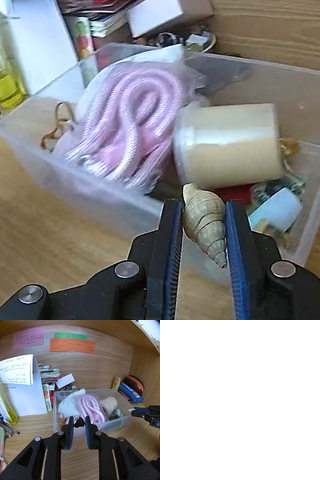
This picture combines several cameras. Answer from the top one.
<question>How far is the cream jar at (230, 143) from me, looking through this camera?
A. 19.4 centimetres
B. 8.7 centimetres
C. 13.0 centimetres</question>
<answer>A</answer>
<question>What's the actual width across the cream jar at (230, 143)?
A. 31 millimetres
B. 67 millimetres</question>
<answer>B</answer>
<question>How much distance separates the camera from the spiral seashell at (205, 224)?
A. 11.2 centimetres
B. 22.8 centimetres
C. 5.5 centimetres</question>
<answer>A</answer>
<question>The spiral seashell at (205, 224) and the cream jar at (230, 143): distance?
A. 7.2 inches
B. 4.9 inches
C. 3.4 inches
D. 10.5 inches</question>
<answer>C</answer>
